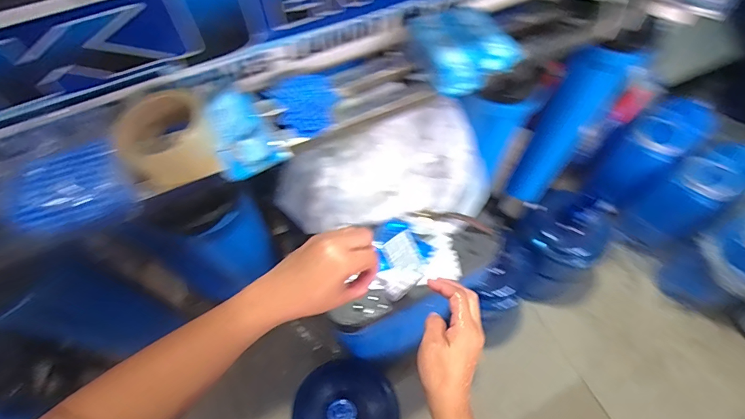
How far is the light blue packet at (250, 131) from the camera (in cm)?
47.7
